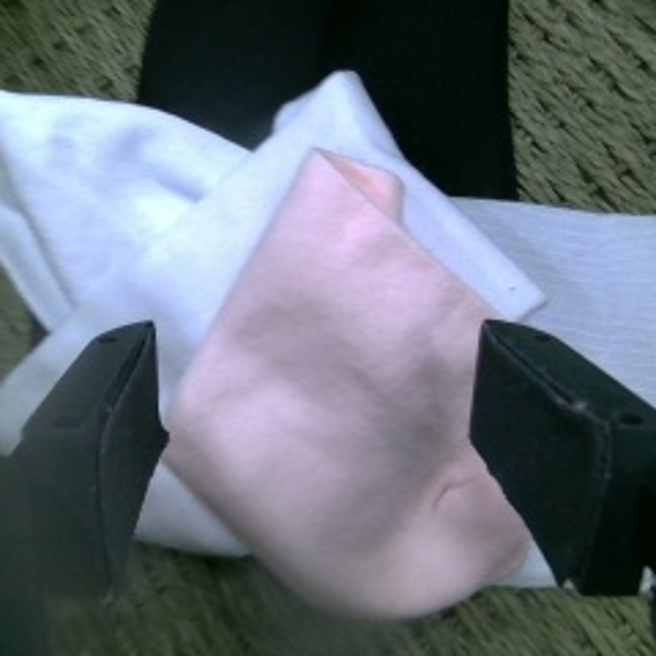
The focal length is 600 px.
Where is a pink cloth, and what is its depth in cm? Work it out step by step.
Location: (323, 455)
Edge pixels: (287, 580), (458, 281)
Apparent size = sqrt((458 - 287)^2 + (580 - 281)^2) = 344 px
True size: about 8.0 cm
Depth = focal length * true size / apparent size = 600 * 8.0 / 344 = 14.0 cm
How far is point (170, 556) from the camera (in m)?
0.171
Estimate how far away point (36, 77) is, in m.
0.215
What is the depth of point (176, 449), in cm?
14.4
